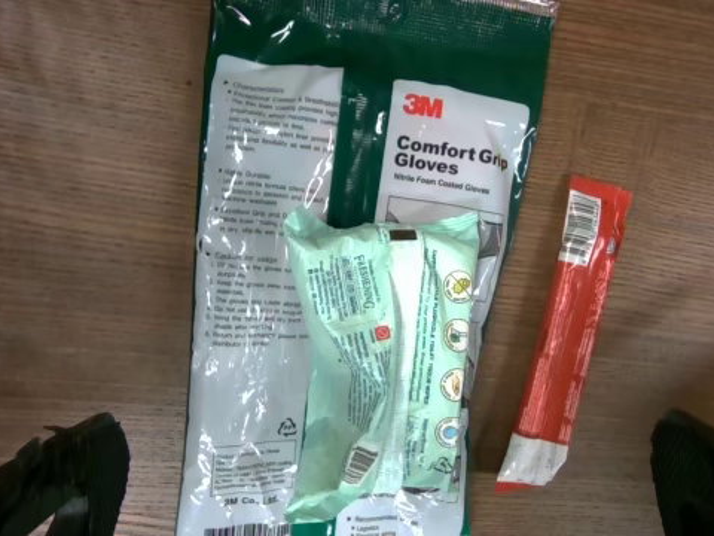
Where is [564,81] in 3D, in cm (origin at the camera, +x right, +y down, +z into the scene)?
(9.5, -8.5, 21.1)

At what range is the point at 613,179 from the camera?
21.7cm

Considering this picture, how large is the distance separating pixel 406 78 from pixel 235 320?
0.120m

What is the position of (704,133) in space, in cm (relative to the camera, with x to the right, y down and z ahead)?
(16.7, -6.5, 21.6)

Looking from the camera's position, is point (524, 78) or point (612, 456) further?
point (612, 456)

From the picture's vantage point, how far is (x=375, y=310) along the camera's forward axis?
178 millimetres

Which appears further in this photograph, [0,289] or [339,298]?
[0,289]

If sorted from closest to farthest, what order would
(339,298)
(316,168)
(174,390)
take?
(339,298)
(316,168)
(174,390)

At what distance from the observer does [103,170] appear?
0.694ft

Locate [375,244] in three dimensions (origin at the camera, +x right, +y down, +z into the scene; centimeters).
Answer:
(0.7, -0.9, 18.0)

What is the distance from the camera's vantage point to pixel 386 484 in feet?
0.641

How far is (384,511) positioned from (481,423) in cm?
6.1

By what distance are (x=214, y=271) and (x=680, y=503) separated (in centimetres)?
16.9

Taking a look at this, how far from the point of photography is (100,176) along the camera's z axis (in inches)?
8.34

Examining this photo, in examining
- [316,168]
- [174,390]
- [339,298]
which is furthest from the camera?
[174,390]

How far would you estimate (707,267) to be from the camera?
0.224m

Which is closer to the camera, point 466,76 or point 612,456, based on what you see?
point 466,76

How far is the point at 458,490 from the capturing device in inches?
8.54

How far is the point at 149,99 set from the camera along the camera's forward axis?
0.208 m

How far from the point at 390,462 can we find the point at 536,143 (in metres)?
0.152

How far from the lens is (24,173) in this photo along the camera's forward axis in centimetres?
21.1

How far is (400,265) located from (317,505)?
9.7 centimetres
